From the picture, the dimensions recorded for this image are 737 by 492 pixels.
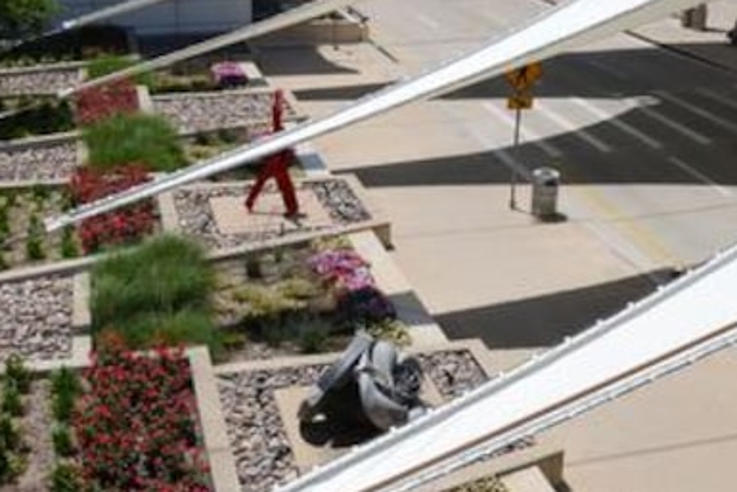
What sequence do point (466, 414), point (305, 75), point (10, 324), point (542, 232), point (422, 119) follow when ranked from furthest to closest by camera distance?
point (305, 75) → point (422, 119) → point (542, 232) → point (10, 324) → point (466, 414)

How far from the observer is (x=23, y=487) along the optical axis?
35.9 feet

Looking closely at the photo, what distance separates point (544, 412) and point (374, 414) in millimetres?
4233

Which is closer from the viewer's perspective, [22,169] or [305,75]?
[22,169]

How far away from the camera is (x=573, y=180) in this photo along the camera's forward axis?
21654 mm

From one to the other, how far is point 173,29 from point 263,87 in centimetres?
837

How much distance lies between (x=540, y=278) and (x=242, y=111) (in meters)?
9.80

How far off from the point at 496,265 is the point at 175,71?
1367cm

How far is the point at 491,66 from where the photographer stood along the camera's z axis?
15.5 meters

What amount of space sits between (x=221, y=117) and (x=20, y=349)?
37.1ft

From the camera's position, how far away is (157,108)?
25192 mm

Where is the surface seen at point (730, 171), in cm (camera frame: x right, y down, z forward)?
(669, -138, 2243)

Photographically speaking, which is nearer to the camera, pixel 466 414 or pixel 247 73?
pixel 466 414

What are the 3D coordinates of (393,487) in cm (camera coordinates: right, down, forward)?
(15, 151, 755)

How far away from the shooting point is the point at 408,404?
39.4ft

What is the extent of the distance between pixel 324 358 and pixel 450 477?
3052 millimetres

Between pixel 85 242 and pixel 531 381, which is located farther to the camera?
pixel 85 242

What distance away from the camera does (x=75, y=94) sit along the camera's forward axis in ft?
78.6

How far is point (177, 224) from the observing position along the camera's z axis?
17704 millimetres

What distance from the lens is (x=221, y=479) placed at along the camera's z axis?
10882 millimetres

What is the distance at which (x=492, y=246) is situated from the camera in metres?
18.4

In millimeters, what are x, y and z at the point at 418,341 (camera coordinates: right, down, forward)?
(577, 1118, 14047)

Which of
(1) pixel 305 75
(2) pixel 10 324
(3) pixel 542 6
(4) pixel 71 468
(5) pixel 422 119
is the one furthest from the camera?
(3) pixel 542 6
